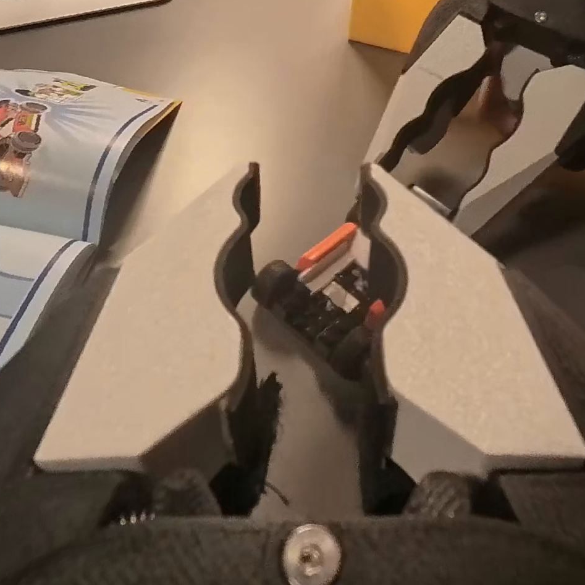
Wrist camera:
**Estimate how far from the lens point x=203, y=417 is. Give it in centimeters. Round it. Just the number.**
7

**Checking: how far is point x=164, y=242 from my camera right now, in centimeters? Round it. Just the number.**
10

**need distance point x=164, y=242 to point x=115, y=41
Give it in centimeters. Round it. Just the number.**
30

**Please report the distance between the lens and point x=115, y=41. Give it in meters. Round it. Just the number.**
0.33

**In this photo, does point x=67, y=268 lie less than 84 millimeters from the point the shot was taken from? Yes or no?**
no

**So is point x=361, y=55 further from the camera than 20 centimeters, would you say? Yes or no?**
yes

